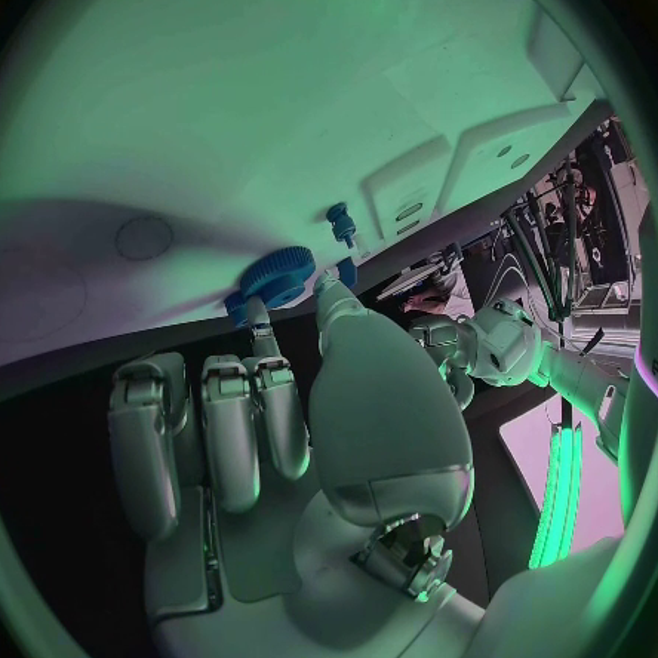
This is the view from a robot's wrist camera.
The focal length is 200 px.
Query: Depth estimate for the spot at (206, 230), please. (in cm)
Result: Roughly 7 cm.
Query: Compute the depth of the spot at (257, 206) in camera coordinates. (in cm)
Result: Roughly 8 cm.
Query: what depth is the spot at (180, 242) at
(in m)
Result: Roughly 0.07 m.
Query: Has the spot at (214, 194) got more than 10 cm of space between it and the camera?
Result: Nope.
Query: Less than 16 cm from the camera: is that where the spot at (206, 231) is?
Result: Yep.
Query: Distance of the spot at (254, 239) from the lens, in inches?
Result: Roughly 4 in.
